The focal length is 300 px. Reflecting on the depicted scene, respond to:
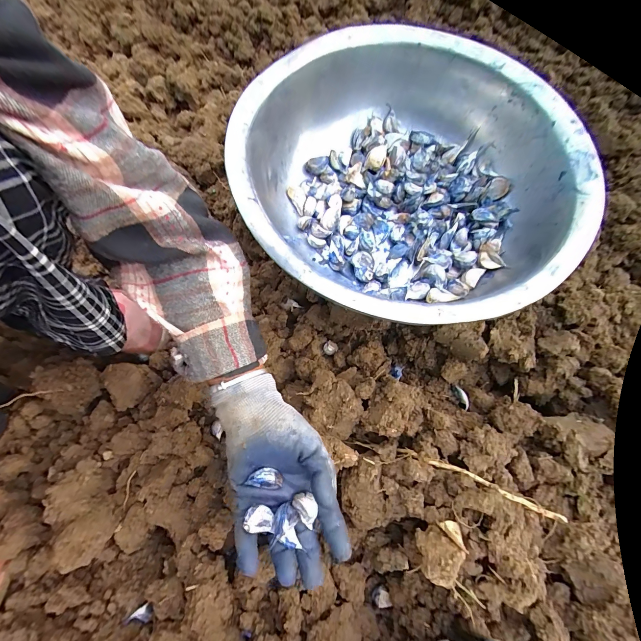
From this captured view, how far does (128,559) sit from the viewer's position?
1.186 ft

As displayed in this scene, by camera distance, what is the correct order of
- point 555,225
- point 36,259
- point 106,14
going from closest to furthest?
point 36,259 < point 555,225 < point 106,14

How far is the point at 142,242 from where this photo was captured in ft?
0.764

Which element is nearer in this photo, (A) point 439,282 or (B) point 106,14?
(A) point 439,282

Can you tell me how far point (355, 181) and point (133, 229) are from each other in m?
0.294

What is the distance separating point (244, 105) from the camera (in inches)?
12.52

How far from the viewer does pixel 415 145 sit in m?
0.427

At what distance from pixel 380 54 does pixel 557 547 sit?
577 mm

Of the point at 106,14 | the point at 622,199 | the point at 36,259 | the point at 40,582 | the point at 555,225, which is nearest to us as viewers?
the point at 36,259

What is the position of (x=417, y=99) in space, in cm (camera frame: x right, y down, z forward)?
(12.6, -28.6, 38.3)

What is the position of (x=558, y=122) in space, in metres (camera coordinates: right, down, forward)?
(0.263, -0.219, 0.327)

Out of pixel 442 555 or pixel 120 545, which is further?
pixel 120 545

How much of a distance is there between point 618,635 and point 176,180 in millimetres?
524

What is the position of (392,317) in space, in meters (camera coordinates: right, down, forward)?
(0.060, -0.002, 0.245)

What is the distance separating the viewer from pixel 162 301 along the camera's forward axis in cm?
27.2

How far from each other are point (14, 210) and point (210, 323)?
139 millimetres

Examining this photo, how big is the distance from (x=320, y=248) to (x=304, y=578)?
0.336 metres

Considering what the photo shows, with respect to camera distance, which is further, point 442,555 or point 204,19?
point 204,19

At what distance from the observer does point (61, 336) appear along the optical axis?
302mm

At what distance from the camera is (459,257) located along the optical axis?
35.1 cm

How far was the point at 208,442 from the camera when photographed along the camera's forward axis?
1.296 ft

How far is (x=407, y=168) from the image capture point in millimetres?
408

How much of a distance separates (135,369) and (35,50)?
0.362 m
